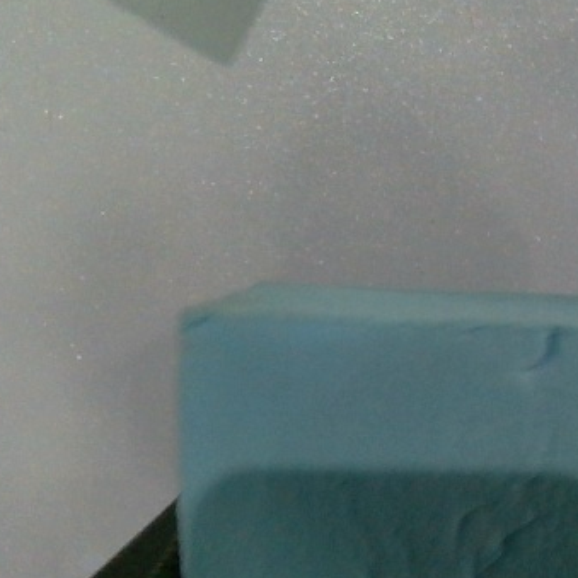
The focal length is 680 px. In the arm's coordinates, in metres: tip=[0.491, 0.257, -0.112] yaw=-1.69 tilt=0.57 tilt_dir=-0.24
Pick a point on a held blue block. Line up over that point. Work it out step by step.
Held blue block: pixel (485, 543)
Going straight down, the gripper lands at: (410, 515)
Error right in the image ≈ 0.001 m
Error up in the image ≈ 0.004 m
Image right, in the arm's axes = (cos(yaw), sin(yaw)) = (cos(-1.69), sin(-1.69)) = (-0.119, -0.993)
Image up, in the arm's axes = (-sin(yaw), cos(yaw)) = (0.993, -0.119)
Move = error right · image right + error up · image up = 0.001 · (-0.119, -0.993) + 0.004 · (0.993, -0.119) = (0.004, -0.001) m
New position = tip + move = (0.491, 0.257) + (0.004, -0.001) = (0.495, 0.256) m
Length of the move = √(0.004² + (-0.001)²) = 0.004 m
Lined up before the move (within 0.02 m)? 0.004 < 0.02, so yes
